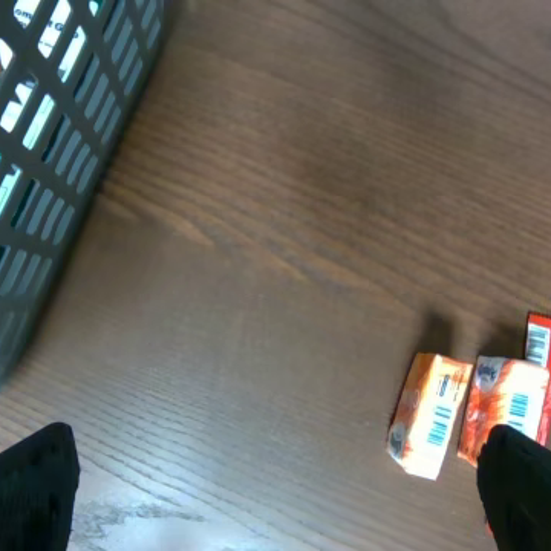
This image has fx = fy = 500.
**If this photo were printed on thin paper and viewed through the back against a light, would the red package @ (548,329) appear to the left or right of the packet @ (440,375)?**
left

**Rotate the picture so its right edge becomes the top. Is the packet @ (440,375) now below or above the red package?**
below

